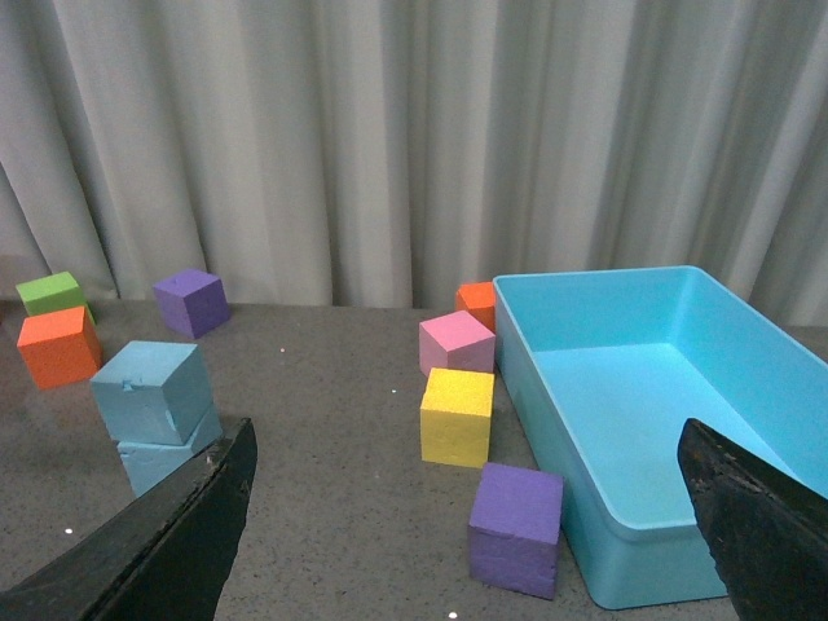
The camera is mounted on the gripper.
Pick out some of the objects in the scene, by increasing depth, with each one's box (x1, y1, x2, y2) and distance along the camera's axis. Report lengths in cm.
- purple cube: [468, 463, 564, 599], 33.4 cm
- light blue cube: [91, 342, 212, 445], 37.1 cm
- light blue cube: [118, 405, 223, 497], 40.6 cm
- yellow cube: [420, 367, 494, 468], 42.8 cm
- pink cube: [419, 310, 496, 375], 51.4 cm
- orange cube: [17, 307, 102, 389], 54.3 cm
- light blue plastic bin: [494, 267, 828, 609], 56.9 cm
- orange cube: [455, 281, 496, 332], 59.4 cm
- gray curtain: [0, 0, 828, 325], 60.2 cm
- purple cube: [153, 269, 230, 338], 62.0 cm
- green cube: [17, 272, 88, 316], 62.5 cm

